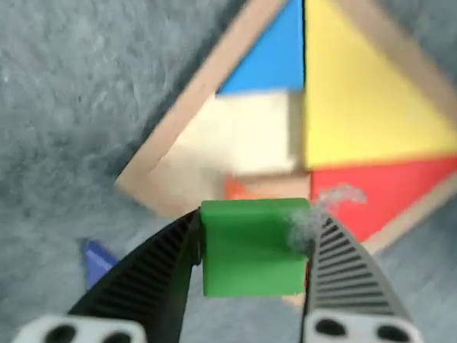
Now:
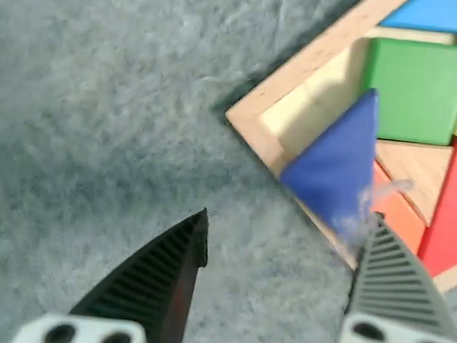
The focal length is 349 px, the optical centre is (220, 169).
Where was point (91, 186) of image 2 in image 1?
[29, 251]
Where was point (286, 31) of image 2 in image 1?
[146, 104]
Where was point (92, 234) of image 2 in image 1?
[45, 286]
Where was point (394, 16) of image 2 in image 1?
[226, 87]
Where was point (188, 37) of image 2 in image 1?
[65, 124]
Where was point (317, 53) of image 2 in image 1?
[176, 121]
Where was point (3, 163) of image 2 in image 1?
out of view
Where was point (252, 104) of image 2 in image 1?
[135, 171]
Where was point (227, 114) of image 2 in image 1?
[116, 182]
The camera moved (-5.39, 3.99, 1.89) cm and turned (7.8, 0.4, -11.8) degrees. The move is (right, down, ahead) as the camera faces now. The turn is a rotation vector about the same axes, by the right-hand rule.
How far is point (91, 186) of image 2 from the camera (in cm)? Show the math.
Match in image 1: (29, 251)
Lens distortion: small
Without the rotation = (29, 251) rotated by (-7.8, -0.4, 11.8) degrees = (1, 260)
Disparity in x = 1 - 91 = -90 px
Pixels from centre = 1 - 220 = -219 px
Depth = (focal length * move right - pixels from centre * move ahead) / disparity = (349 * (-5.39) - (-219) * 1.89) / (-90) = (-1881.11 - (-413.91)) / (-90) = -1467.2 / (-90) = 16.3 cm
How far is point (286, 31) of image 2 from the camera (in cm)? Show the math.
Match in image 1: (146, 104)
Lens distortion: small
Without the rotation = (146, 104) rotated by (-7.8, -0.4, 11.8) degrees = (155, 138)
Disparity in x = 155 - 286 = -131 px
Pixels from centre = 155 - 220 = -65 px
Depth = (focal length * move right - pixels from centre * move ahead) / disparity = (349 * (-5.39) - (-65) * 1.89) / (-131) = (-1881.11 - (-122.85)) / (-131) = -1758.26 / (-131) = 13.4 cm
